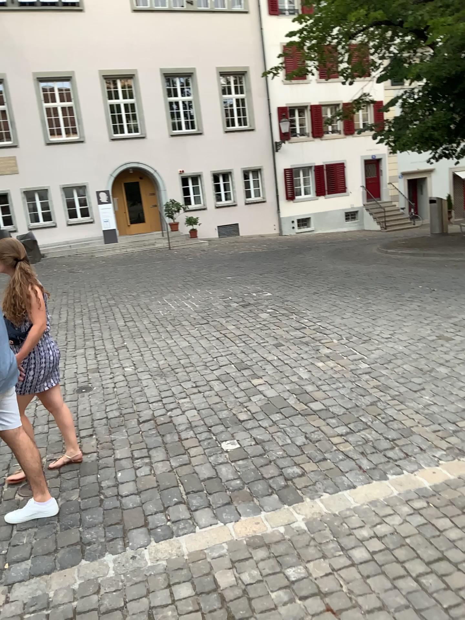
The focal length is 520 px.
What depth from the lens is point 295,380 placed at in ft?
16.0

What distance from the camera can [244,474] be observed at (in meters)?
3.41

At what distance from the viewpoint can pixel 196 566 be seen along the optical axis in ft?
8.54

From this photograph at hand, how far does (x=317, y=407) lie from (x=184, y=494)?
4.87ft

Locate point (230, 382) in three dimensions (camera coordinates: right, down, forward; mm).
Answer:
(-32, 715, 4965)

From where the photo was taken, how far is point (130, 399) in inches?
189

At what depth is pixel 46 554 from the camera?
2.80 meters

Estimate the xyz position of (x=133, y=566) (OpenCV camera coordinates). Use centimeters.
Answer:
(-51, 132, 264)

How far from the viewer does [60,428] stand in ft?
12.1

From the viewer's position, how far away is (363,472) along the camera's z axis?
3.30 metres

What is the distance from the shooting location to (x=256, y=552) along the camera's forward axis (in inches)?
105

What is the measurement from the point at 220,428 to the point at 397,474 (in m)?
1.41

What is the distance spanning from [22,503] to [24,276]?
4.83 ft

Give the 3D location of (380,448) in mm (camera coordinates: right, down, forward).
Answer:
(1013, 965, 3566)

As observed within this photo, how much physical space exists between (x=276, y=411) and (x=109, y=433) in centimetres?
137

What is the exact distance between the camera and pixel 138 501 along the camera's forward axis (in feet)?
10.5

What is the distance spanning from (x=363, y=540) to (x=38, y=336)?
2378mm
